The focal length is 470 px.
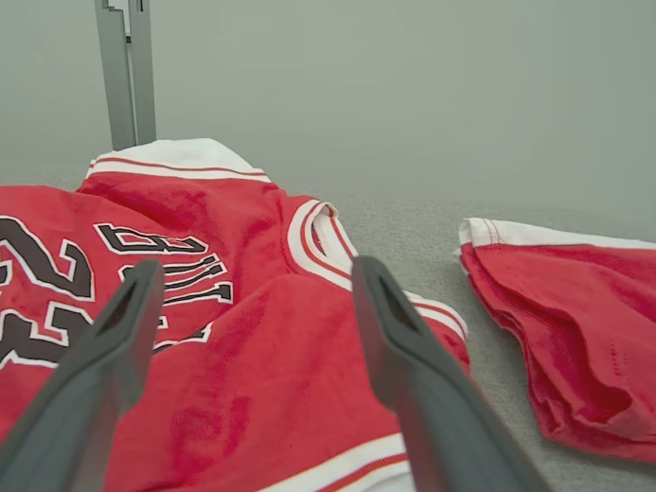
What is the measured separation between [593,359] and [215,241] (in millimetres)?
202

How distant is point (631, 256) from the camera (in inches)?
12.53

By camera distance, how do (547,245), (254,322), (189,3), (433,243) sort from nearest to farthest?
(254,322)
(547,245)
(433,243)
(189,3)

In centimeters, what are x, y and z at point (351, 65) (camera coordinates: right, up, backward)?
(3.3, 26.4, -69.9)

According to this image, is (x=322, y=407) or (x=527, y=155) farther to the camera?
(x=527, y=155)

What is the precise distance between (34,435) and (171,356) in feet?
0.49

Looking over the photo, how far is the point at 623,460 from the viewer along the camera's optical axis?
0.790 ft

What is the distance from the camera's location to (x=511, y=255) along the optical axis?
0.32 meters

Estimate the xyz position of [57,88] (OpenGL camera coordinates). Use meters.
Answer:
(-0.416, 0.245, -0.657)

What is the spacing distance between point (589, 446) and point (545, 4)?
64.6 centimetres

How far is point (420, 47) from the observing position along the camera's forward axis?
27.44 inches

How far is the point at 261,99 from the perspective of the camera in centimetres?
70.8

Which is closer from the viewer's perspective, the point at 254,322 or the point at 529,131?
the point at 254,322

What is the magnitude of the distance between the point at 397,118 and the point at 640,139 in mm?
386

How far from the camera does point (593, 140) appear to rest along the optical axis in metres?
0.81

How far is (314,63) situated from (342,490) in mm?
619

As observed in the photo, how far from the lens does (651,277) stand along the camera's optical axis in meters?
0.31

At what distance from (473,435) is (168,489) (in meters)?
0.14

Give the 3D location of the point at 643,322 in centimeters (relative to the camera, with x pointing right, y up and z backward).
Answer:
(15.6, -3.8, -26.4)

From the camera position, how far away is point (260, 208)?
347 mm

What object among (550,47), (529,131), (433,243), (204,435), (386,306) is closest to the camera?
(386,306)

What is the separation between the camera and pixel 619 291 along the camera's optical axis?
295 mm
